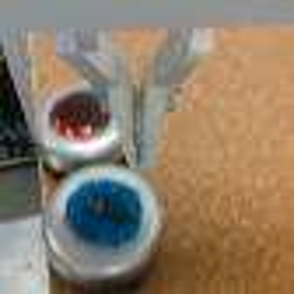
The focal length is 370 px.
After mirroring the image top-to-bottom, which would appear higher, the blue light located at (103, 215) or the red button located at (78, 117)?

The blue light.

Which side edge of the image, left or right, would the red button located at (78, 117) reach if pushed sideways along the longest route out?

Right.

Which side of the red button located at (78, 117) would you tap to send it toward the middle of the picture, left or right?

Left.

